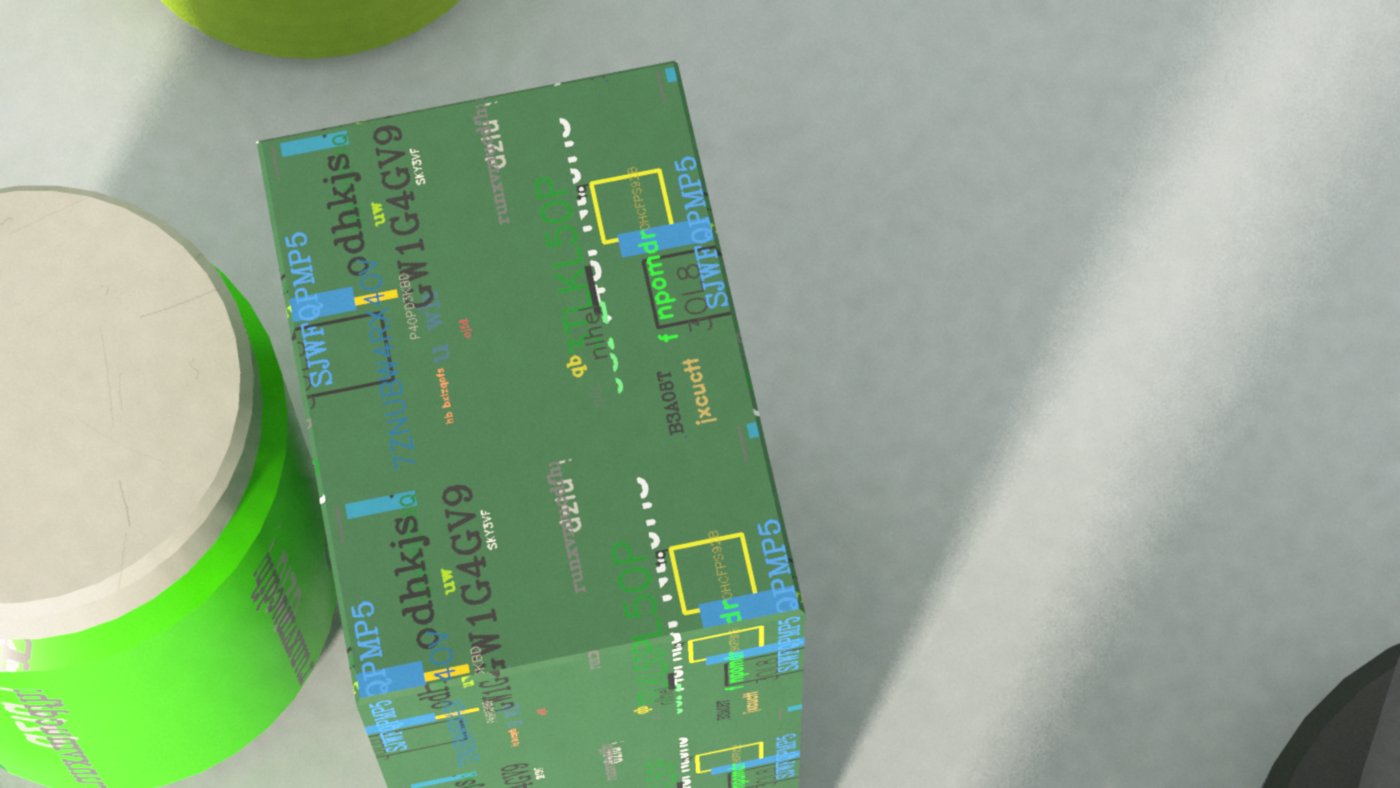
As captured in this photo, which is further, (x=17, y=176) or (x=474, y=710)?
(x=17, y=176)

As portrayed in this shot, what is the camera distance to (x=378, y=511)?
508 millimetres

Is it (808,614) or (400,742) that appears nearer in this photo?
(400,742)

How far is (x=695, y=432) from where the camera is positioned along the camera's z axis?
1.679 feet

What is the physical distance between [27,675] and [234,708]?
0.199 ft

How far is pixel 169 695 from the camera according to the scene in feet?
1.978

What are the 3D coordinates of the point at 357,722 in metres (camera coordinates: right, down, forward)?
(-0.066, 0.064, 0.656)

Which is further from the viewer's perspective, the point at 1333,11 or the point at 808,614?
the point at 1333,11

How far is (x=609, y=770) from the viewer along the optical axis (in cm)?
55.6

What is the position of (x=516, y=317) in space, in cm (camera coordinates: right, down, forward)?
(-2.8, -1.2, 51.9)

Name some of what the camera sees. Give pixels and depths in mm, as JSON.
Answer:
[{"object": "box", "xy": [539, 444], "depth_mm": 511}]

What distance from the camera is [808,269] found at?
69.1cm

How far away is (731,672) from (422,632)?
0.166 ft

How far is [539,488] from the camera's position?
1.669ft

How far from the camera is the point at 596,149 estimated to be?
20.86 inches

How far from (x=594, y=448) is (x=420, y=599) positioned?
3.5 cm

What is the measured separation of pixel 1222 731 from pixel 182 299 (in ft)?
0.720

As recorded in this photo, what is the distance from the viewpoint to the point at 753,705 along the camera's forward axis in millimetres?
539
